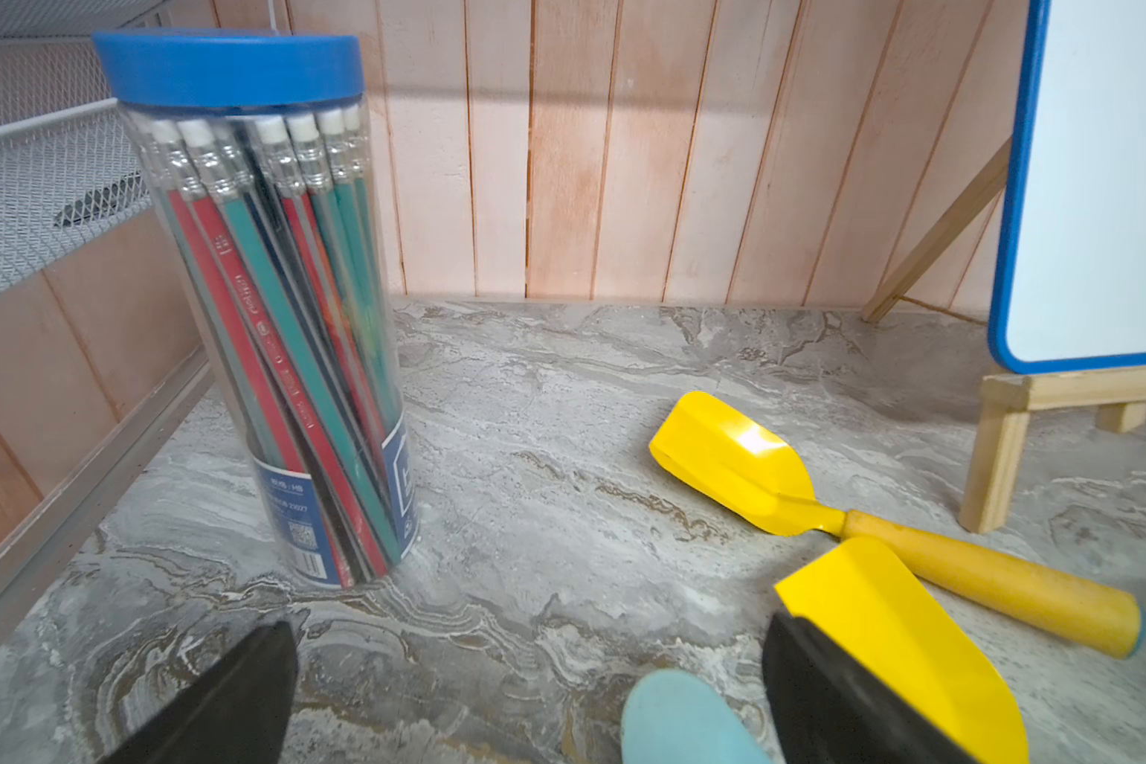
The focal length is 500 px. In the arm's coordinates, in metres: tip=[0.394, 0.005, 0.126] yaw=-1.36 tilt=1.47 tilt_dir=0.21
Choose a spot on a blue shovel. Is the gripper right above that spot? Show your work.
Blue shovel: at (686, 737)
Spot straight below the gripper: below the image
Gap right in the image ≈ 0.054 m
Gap up in the image ≈ 0.025 m
Image right, in the arm's axes = (cos(yaw), sin(yaw)) = (cos(-1.36), sin(-1.36)) = (0.209, -0.978)
Image up, in the arm's axes = (-sin(yaw), cos(yaw)) = (0.978, 0.209)
Move = gap right × image right + gap up × image up = 0.054 × (0.209, -0.978) + 0.025 × (0.978, 0.209) = (0.036, -0.048) m
Goal = tip + move = (0.394, 0.005) + (0.036, -0.048) = (0.430, -0.043) m
Length of the move = √(0.036² + (-0.048)²) = 0.060 m
Lined up (within 0.02 m)? 0.060 ≥ 0.02, so no
